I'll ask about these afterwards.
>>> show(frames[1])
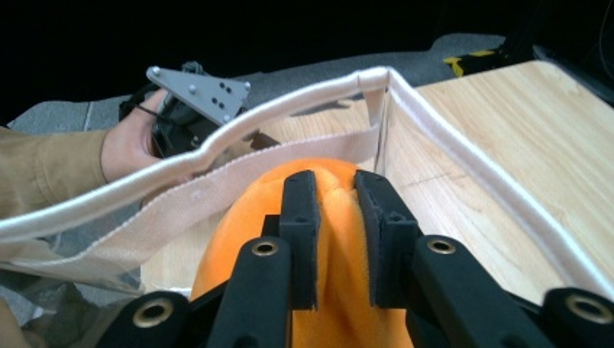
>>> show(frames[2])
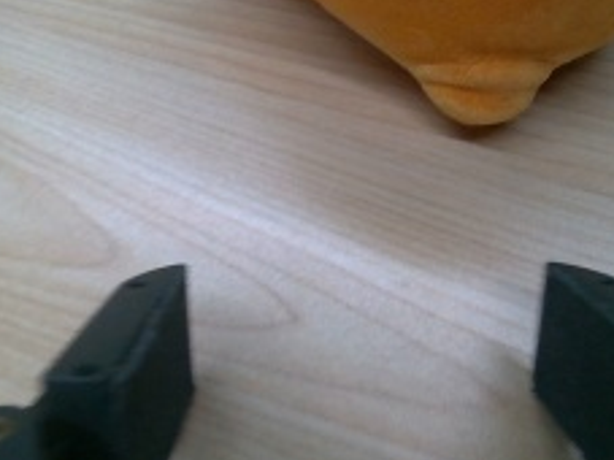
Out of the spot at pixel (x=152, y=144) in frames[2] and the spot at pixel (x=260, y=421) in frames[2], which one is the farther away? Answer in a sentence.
Of the two, the spot at pixel (x=152, y=144) in frames[2] and the spot at pixel (x=260, y=421) in frames[2], the farther is the spot at pixel (x=152, y=144) in frames[2].
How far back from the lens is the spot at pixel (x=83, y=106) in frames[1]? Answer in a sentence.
Relative to the camera, the spot at pixel (x=83, y=106) in frames[1] sits at a depth of 55.3 inches.
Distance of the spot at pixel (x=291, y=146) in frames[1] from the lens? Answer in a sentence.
From where the picture was taken, the spot at pixel (x=291, y=146) in frames[1] is about 7.0 inches away.
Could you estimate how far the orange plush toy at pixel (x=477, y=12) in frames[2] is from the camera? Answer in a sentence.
In camera coordinates, the orange plush toy at pixel (x=477, y=12) in frames[2] has a depth of 4.4 inches.
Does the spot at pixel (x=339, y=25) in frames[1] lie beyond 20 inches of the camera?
yes
